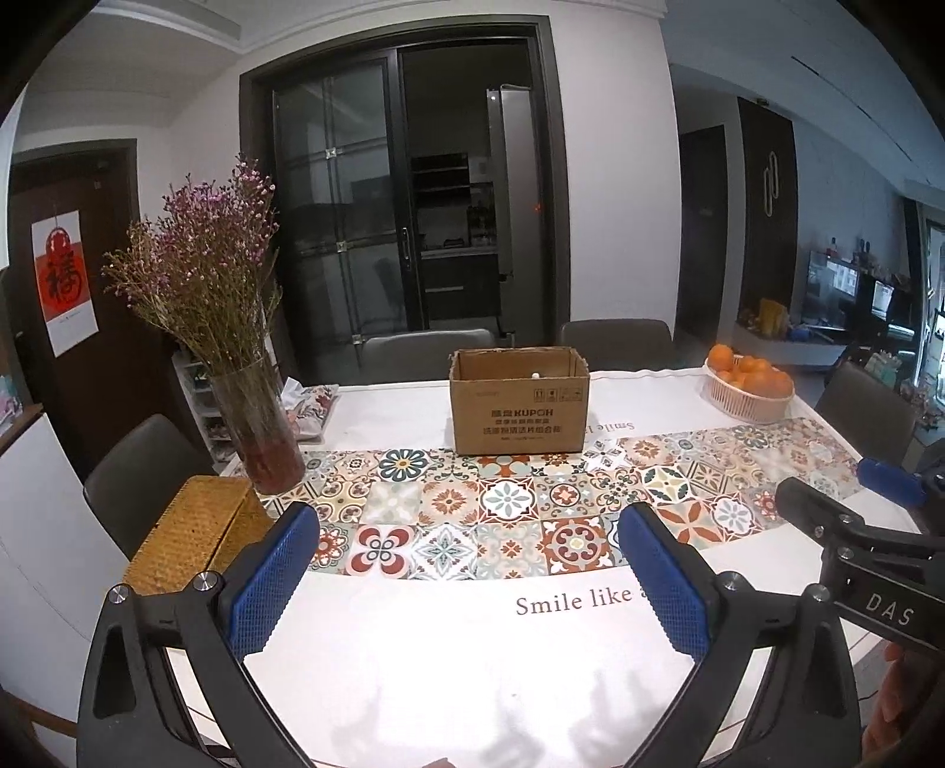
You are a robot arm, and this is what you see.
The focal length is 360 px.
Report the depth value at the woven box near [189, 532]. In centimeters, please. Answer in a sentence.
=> The woven box near [189, 532] sits 38.3 cm from the camera.
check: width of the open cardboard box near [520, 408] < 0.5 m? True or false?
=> True.
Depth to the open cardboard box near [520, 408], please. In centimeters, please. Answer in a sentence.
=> The range from the camera to the open cardboard box near [520, 408] is 60.3 cm.
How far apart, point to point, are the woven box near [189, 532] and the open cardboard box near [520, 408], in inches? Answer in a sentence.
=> The distance separating the woven box near [189, 532] and the open cardboard box near [520, 408] is roughly 22.1 in.
